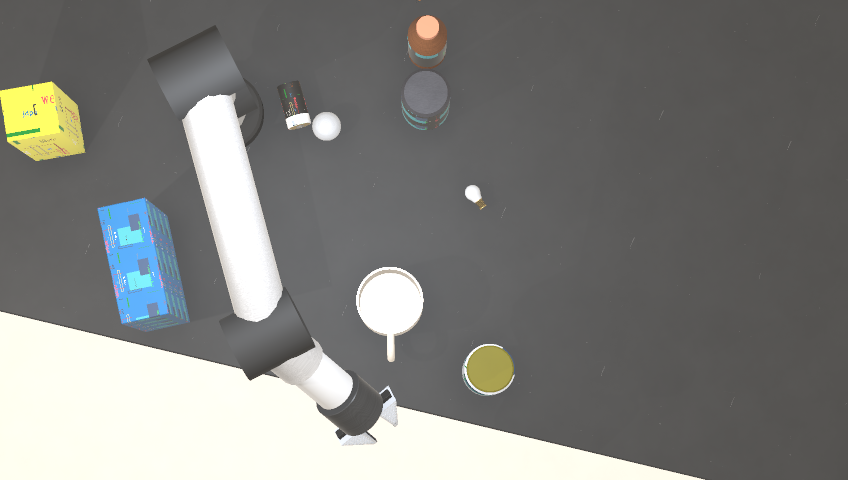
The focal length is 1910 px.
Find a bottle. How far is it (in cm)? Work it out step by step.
Position in the image: (427, 41)
Edges: (408, 42), (446, 42)
Span in pixels = 446 − 408 = 38 px
True span ≈ 5.1 cm
Depth = focal length × true span / span in pixels = 1910 × 5.1 / 38 = 256.3 cm
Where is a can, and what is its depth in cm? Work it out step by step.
Position in the image: (425, 99)
Edges: (401, 99), (449, 99)
Span in pixels = 449 − 401 = 48 px
True span ≈ 6.4 cm
Depth = focal length × true span / span in pixels = 1910 × 6.4 / 48 = 254.7 cm
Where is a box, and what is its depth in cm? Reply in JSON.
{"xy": [42, 121], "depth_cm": 246.7}
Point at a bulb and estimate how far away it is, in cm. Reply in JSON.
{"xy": [475, 196], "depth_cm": 263.1}
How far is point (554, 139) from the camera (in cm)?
265.8
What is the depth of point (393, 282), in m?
2.635
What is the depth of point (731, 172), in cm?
265.5
